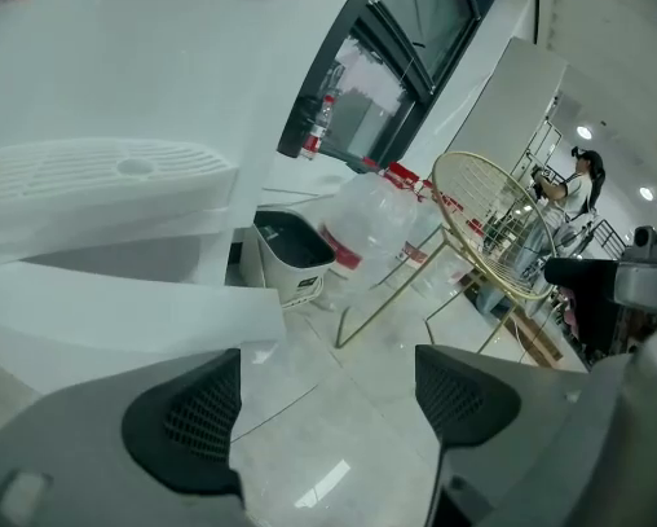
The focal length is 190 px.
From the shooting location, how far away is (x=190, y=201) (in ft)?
0.347

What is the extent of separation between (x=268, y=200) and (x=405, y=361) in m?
0.731

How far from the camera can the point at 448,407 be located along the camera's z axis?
6.2cm

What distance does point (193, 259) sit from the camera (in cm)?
20.6

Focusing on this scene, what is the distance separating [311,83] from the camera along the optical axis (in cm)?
55.3

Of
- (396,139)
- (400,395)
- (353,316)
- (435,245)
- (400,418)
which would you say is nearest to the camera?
(400,418)

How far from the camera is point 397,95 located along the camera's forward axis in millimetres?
1002

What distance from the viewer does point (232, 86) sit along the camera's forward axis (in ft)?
0.307

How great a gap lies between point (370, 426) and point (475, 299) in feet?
5.280

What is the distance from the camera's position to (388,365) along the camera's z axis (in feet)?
2.014

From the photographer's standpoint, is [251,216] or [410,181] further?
[410,181]

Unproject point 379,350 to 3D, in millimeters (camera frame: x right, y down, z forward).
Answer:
(181, 309, 652)

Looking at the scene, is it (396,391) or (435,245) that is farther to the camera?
(435,245)

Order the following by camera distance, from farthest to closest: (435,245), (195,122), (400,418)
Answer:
(435,245), (400,418), (195,122)

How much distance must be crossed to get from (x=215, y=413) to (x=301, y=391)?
1.504ft

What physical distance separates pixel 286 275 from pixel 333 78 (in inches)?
36.76

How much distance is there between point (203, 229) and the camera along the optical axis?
0.135 m

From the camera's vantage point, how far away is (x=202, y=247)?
7.87 inches

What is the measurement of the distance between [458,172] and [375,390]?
51.10 inches

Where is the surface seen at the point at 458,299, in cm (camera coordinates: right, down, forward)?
(101.4, 29.0, 135.6)

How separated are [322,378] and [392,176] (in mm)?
600

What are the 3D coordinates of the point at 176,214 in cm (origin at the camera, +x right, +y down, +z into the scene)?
(-9.9, -3.1, 10.7)
